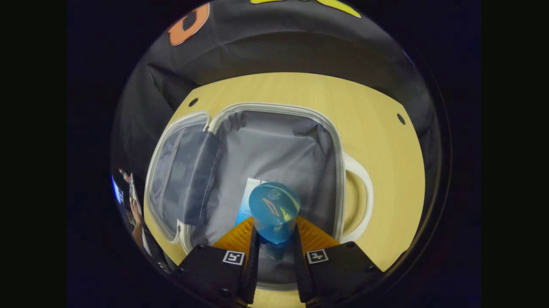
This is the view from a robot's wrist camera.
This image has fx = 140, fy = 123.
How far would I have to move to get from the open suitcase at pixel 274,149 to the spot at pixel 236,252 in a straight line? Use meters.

0.238 m.

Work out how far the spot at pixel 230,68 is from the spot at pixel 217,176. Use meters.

0.517 m.

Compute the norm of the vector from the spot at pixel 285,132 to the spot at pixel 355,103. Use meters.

0.280 m.

